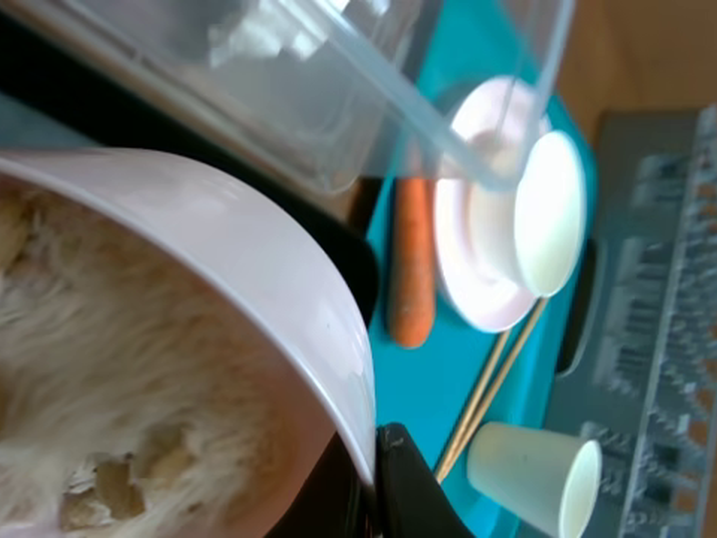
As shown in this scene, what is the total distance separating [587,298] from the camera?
0.488 m

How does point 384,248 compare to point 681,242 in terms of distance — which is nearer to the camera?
point 384,248

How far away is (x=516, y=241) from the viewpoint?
31.5 centimetres

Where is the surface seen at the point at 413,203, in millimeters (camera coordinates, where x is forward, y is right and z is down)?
(294, 33, -39)

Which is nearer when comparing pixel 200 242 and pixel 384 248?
pixel 200 242

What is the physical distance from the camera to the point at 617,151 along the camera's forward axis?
1.728ft

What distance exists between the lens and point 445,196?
331mm

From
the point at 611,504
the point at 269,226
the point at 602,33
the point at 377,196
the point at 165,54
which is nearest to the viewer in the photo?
the point at 269,226

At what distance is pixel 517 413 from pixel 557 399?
0.048 m

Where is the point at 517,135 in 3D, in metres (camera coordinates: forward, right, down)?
(0.204, 0.068, -0.057)

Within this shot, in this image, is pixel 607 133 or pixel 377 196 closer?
pixel 377 196

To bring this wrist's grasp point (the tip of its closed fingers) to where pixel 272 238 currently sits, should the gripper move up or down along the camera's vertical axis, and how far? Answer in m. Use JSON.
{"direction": "up", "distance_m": 0.040}

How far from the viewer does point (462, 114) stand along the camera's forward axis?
0.320 metres

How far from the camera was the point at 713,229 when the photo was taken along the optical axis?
2.264ft

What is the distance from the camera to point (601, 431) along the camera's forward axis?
17.25 inches

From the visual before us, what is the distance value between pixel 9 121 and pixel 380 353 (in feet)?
0.713

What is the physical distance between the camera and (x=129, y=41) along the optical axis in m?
0.187

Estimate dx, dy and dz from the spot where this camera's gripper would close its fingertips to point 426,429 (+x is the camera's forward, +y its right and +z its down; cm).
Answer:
(25.3, 4.7, 8.2)

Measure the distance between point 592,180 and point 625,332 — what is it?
0.162 meters

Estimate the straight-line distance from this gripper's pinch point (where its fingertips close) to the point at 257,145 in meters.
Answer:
0.170

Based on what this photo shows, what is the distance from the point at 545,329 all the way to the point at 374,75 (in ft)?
1.306

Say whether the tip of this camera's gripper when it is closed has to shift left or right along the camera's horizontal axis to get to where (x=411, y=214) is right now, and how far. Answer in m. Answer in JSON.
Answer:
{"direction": "right", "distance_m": 0.030}

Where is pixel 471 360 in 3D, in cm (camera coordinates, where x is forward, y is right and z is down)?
(38.4, 9.0, 7.3)

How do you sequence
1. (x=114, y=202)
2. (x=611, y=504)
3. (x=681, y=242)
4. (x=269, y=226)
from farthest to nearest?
(x=681, y=242) → (x=611, y=504) → (x=269, y=226) → (x=114, y=202)

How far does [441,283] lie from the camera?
31.8cm

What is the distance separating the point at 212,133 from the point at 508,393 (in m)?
0.347

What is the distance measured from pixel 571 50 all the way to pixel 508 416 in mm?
361
